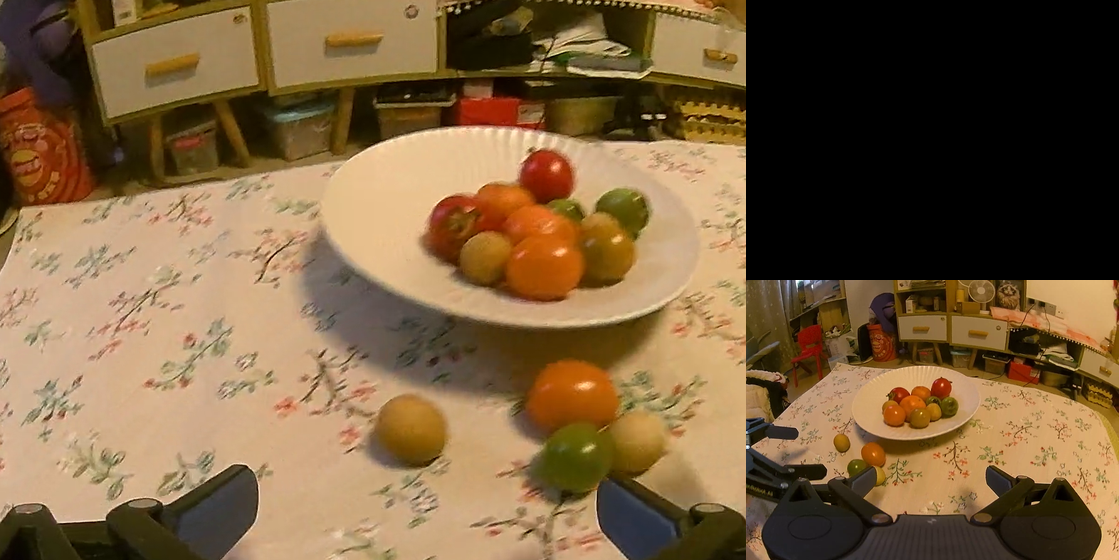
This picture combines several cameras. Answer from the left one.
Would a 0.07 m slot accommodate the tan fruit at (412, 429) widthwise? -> yes
